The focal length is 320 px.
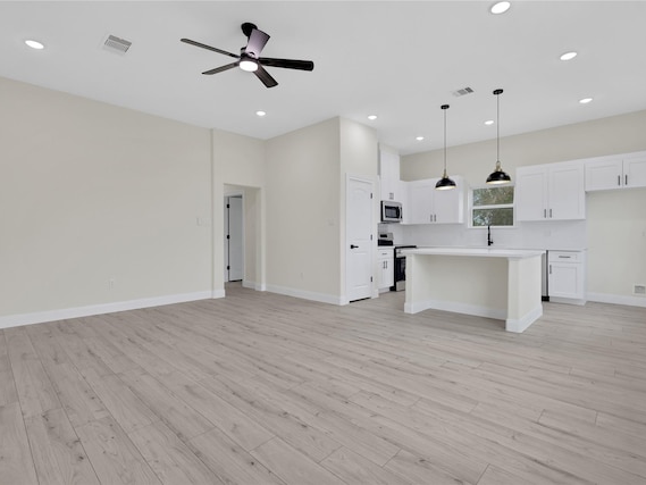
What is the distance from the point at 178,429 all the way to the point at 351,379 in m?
1.27

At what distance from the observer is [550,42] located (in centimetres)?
332

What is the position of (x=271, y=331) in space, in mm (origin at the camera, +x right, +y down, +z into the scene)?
(-622, 1080, 3926)

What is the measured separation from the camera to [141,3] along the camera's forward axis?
2.78 metres

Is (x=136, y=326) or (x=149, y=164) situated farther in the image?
(x=149, y=164)

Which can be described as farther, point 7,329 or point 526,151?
point 526,151

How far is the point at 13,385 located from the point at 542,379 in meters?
4.15

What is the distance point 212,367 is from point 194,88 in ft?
11.9

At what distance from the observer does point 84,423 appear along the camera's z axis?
1995 mm

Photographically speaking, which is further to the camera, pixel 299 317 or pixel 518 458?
pixel 299 317

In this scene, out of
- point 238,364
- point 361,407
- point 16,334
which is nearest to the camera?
point 361,407

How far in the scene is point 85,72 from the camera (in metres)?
3.93

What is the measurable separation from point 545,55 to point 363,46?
203cm

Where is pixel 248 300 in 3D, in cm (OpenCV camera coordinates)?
(-135, 105, 581)

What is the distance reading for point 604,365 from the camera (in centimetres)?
285

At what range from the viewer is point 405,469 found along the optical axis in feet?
5.18

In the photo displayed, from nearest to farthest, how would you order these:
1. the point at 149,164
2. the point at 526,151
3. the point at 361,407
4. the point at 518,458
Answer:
the point at 518,458 < the point at 361,407 < the point at 149,164 < the point at 526,151

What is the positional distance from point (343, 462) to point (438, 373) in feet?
4.50

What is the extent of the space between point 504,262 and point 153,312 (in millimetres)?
5045

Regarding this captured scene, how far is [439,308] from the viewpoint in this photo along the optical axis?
490cm

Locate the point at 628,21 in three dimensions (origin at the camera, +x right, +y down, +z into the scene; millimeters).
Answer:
(2816, -2040, 2978)

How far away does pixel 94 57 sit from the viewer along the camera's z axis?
11.8ft

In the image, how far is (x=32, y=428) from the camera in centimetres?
194
